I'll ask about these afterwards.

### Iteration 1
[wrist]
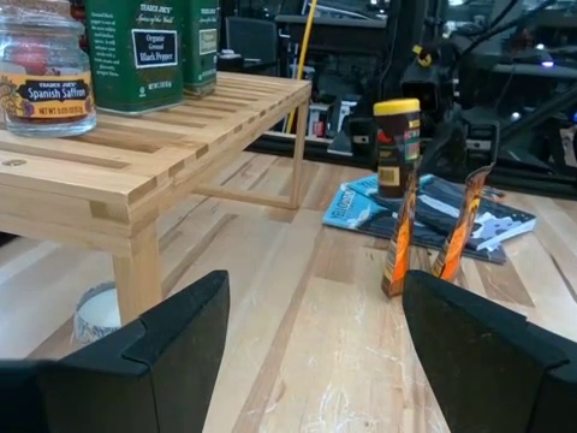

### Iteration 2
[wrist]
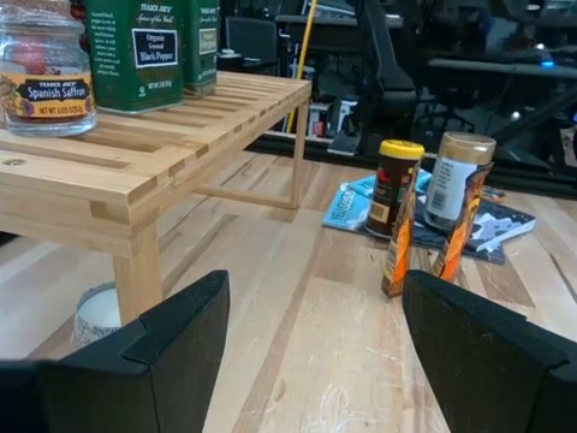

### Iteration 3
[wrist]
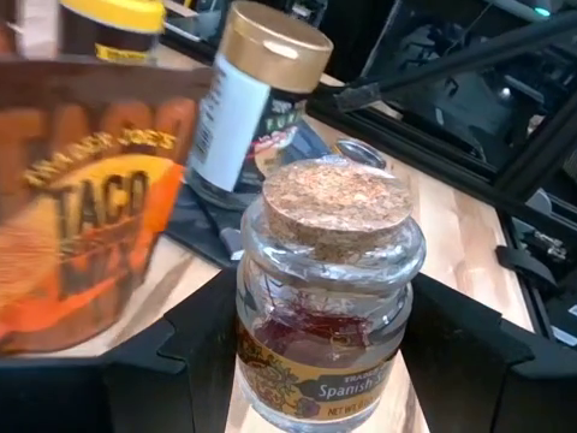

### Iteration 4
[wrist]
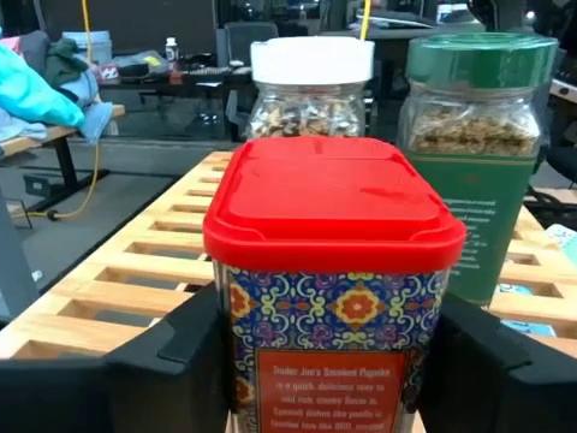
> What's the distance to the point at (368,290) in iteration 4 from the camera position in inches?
2.7 in
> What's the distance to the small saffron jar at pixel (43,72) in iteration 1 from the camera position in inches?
6.7 in
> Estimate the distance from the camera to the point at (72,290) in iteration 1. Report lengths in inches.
14.2 in
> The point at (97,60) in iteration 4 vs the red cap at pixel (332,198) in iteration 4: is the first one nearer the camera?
nope
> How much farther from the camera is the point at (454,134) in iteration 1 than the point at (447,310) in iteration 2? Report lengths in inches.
14.7 in
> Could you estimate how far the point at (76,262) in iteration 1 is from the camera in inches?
15.8 in
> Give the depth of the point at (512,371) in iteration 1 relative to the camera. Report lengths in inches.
2.5 in
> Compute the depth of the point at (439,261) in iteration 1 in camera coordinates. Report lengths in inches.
15.6 in
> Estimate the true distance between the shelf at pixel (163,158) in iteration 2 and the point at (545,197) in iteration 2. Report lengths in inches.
29.0 in
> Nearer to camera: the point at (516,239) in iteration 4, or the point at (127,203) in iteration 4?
the point at (516,239) in iteration 4
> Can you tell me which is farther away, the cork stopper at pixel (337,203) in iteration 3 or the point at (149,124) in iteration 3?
the point at (149,124) in iteration 3
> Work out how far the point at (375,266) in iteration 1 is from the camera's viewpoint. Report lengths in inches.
17.3 in
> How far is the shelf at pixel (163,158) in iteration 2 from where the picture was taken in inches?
6.7 in
